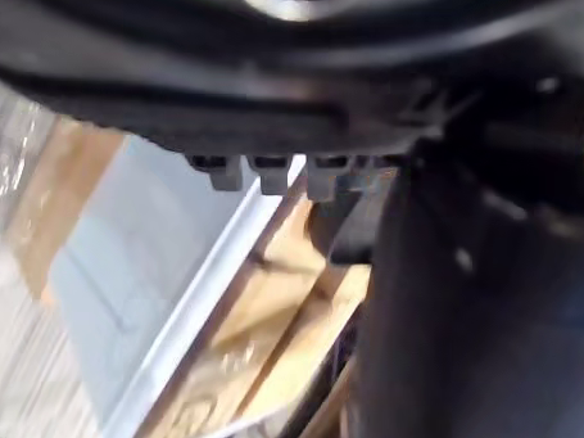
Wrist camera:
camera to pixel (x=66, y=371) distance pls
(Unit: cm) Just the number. 112.9
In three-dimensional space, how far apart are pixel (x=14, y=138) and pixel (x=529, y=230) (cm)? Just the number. 86.0
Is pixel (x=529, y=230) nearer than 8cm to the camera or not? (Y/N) Y.
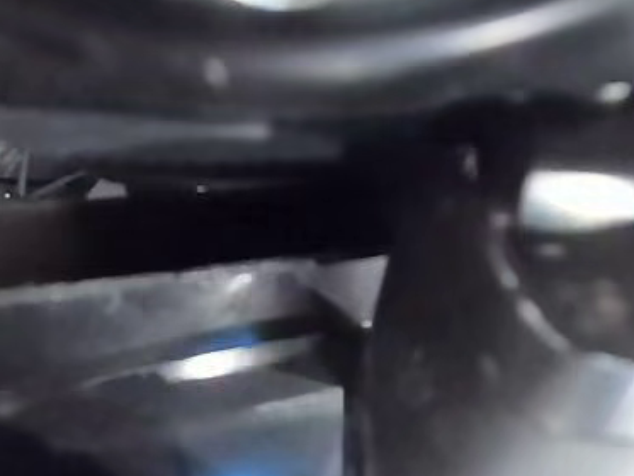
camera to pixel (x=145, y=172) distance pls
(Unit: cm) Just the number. 6.7
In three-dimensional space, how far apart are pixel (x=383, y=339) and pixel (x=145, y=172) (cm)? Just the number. 3.9
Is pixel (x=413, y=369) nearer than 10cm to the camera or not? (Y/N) Y.
